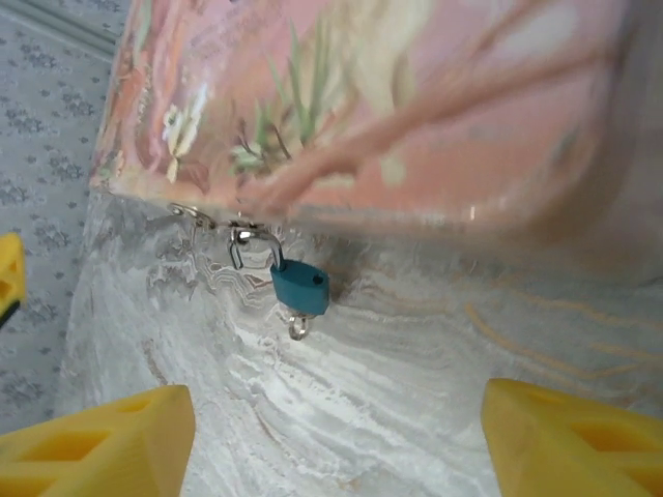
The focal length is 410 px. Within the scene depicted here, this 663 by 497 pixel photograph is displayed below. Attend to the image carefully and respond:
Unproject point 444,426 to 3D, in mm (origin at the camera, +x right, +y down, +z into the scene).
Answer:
(39, 61, 139)

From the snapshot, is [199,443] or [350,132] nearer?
[350,132]

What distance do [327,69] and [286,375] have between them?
0.535 ft

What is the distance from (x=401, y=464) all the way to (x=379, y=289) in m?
0.067

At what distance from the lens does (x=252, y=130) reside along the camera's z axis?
9.7 centimetres

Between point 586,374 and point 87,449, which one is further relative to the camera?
point 586,374

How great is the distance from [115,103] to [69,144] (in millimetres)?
578

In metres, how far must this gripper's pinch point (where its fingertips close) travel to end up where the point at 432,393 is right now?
0.064

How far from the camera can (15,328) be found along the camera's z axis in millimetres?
589

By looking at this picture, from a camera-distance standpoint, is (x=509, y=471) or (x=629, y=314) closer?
(x=509, y=471)

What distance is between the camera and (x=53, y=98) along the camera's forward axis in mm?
661

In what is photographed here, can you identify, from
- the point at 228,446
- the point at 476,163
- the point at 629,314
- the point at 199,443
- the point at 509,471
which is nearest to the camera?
the point at 476,163

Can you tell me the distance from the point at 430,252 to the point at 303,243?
79 mm

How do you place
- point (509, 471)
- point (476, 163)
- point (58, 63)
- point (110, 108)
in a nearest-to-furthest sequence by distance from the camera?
point (476, 163) < point (509, 471) < point (110, 108) < point (58, 63)

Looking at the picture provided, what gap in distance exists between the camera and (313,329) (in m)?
0.197

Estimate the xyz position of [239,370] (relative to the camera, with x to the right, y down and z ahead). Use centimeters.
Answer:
(-5.5, 7.1, 23.7)

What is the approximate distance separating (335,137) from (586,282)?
89 mm

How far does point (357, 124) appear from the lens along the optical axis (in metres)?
0.070

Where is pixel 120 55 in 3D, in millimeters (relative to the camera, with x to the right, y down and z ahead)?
(-115, -105, 217)

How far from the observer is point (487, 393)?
9.2 cm

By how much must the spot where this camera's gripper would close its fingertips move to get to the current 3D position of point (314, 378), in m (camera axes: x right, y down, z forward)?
(-0.010, 0.026, 0.097)

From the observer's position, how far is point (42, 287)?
0.618 m

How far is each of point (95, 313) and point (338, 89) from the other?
511 millimetres

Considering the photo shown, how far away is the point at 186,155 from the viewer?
0.125m

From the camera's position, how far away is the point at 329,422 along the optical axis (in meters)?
0.178

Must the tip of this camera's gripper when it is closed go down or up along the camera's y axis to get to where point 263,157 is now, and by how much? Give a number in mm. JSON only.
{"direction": "up", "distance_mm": 56}

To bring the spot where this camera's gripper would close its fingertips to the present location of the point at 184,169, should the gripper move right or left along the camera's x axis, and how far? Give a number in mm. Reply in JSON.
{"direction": "left", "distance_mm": 47}
